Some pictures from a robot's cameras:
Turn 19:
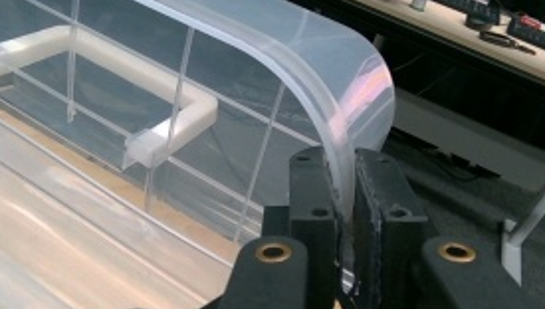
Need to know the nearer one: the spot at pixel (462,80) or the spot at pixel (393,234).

Should be the spot at pixel (393,234).

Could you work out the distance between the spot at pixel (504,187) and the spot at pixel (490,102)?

My estimate is 0.47 m.

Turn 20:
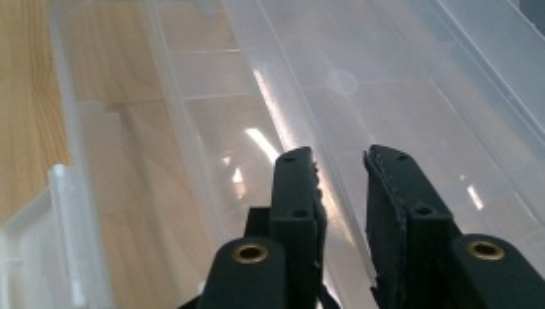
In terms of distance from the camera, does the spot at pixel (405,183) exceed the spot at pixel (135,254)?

no

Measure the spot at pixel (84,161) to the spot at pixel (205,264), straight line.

Looks like 0.11 m.

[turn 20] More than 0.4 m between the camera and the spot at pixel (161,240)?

no

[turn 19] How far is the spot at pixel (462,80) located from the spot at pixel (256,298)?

It's about 1.81 m.

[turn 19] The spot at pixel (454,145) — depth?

1.54 m.

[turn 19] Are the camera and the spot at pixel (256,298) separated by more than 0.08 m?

no

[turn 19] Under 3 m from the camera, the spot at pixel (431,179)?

yes

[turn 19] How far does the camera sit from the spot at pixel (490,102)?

1.67 m from the camera.

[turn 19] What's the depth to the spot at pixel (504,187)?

Depth: 1.90 m.

